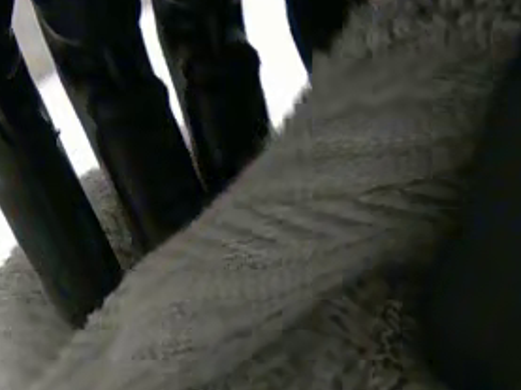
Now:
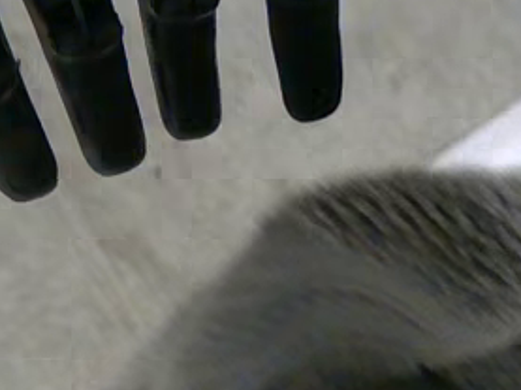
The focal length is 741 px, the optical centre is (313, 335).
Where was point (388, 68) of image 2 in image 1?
out of view
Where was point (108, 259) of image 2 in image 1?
out of view
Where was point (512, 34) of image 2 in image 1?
out of view
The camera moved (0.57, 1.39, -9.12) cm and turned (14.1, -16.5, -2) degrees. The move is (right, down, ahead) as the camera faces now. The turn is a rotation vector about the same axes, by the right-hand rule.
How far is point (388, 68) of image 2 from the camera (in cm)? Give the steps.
Match in image 1: out of view, so can't triangulate
Depth by eye: about 86.8 cm
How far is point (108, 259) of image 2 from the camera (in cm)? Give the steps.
Match in image 1: out of view, so can't triangulate
Depth by eye: about 72.5 cm
